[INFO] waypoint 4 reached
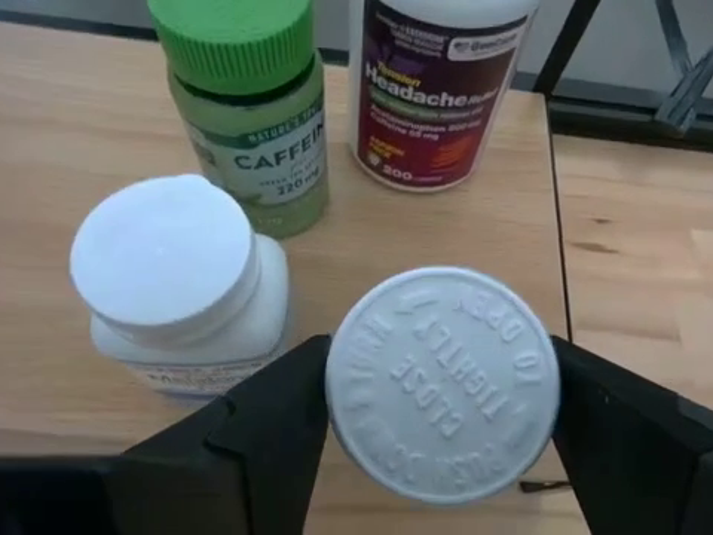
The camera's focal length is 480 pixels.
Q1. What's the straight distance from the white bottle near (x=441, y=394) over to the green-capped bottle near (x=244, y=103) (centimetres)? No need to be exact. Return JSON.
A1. {"answer_cm": 10}

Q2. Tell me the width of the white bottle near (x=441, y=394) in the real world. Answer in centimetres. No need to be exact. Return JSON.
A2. {"answer_cm": 4}

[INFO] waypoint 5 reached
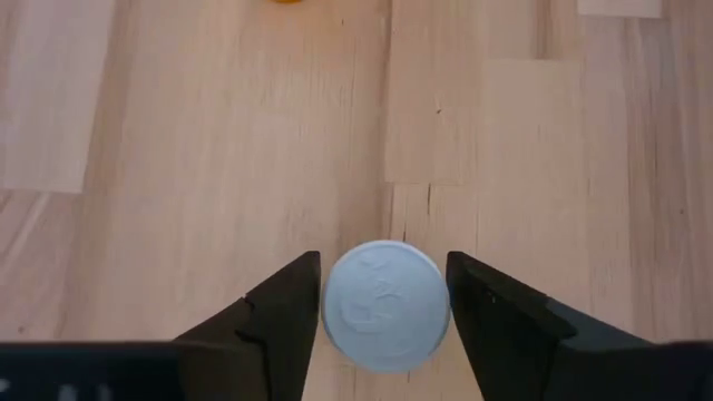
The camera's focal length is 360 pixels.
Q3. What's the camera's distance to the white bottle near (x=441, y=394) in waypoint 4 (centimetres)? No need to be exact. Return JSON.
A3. {"answer_cm": 9}

